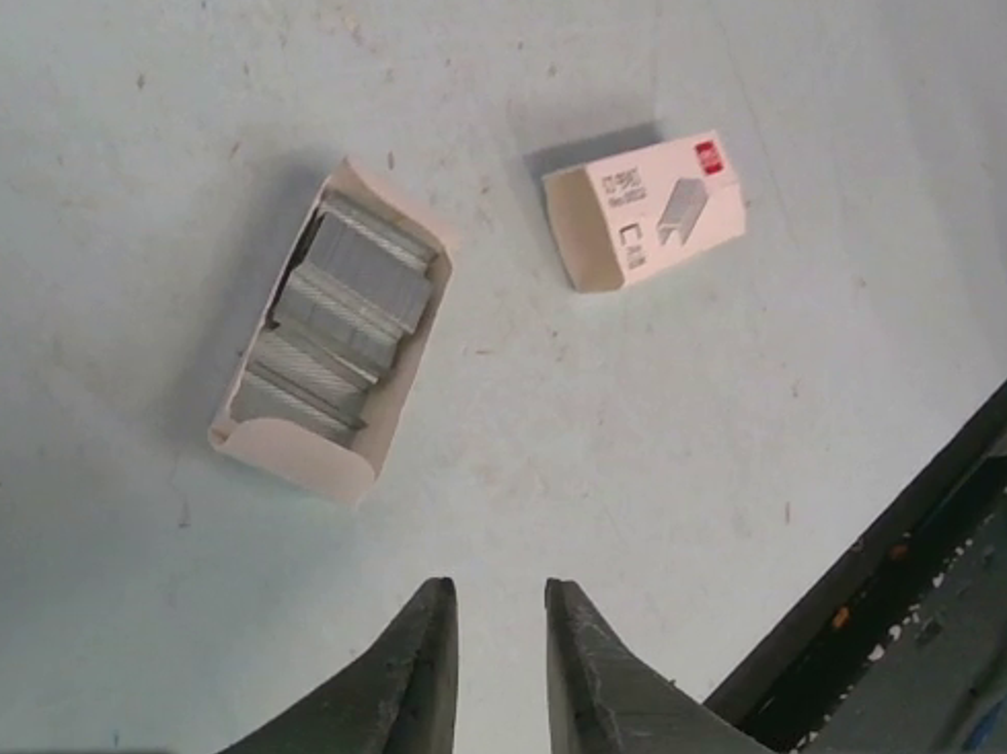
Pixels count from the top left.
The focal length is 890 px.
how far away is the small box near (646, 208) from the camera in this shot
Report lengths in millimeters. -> 216 mm from the camera.
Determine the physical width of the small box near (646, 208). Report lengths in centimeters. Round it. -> About 3 cm.
